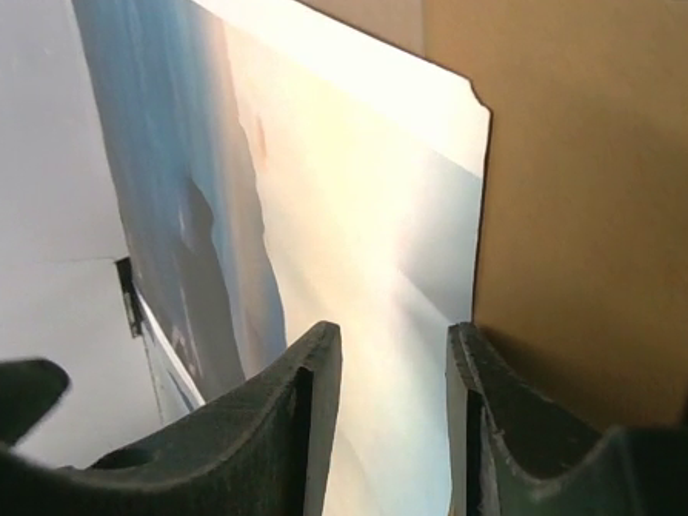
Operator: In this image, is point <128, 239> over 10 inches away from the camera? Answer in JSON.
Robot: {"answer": true}
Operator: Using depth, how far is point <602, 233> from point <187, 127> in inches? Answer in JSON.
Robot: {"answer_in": 9.3}
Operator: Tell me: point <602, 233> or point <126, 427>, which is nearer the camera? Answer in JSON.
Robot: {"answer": "point <602, 233>"}
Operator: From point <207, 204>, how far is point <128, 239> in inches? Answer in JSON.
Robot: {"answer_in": 11.0}
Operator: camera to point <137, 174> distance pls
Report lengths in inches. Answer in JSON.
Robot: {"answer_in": 17.8}
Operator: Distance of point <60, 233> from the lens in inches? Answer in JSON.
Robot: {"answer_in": 22.5}
